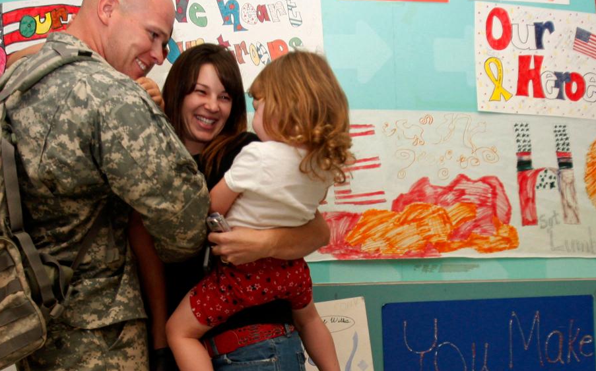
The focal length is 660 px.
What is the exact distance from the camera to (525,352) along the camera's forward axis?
89.2 inches

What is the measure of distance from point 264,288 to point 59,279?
1.45 ft

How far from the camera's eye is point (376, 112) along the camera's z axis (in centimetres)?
226

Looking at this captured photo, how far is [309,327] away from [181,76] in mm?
758

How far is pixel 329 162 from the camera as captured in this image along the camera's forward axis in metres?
1.45

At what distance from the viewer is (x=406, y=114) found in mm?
2272

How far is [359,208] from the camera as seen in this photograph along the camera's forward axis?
222 cm

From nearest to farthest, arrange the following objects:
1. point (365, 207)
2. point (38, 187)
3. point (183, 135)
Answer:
point (38, 187)
point (183, 135)
point (365, 207)

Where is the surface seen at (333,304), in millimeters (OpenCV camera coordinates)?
(119, 397, 2186)

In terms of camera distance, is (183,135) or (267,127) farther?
(183,135)

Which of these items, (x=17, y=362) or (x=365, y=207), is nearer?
(x=17, y=362)

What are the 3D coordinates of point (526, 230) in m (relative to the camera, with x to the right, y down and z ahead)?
(0.80, 0.16, 2.31)

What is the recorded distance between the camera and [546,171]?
7.67 ft

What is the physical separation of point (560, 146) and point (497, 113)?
264mm

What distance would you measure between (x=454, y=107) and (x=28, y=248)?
60.2 inches

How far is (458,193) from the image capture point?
2274 millimetres

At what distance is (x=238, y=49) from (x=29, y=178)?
1.05 metres

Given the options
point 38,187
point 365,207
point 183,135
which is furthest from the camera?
point 365,207

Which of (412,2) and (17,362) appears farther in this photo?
(412,2)

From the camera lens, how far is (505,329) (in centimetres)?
226

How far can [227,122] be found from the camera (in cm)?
184

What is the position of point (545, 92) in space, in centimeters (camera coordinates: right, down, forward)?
(88, -33, 236)

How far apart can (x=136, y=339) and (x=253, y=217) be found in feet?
1.23
